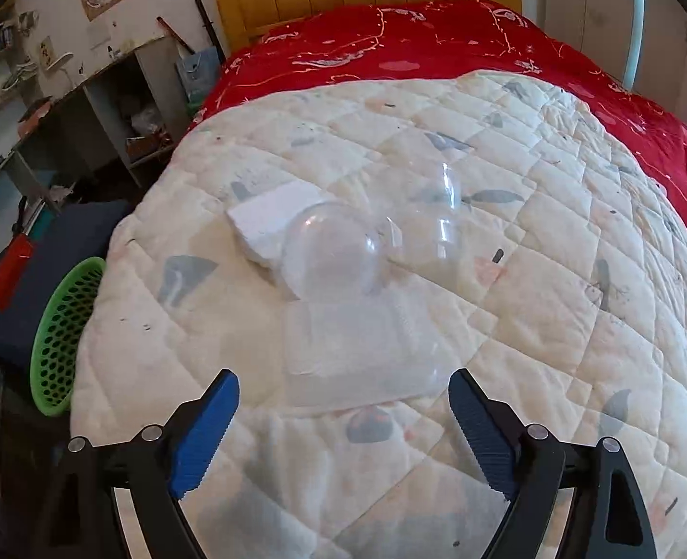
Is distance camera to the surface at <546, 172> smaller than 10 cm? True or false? false
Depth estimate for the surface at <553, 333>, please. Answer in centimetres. Close to 14.6 cm.
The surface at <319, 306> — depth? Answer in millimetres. About 168 mm from the camera.
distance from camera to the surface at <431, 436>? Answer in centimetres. That's 12.5 cm.
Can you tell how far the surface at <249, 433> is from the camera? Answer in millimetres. 128 mm from the camera.
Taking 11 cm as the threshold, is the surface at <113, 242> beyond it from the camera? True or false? true
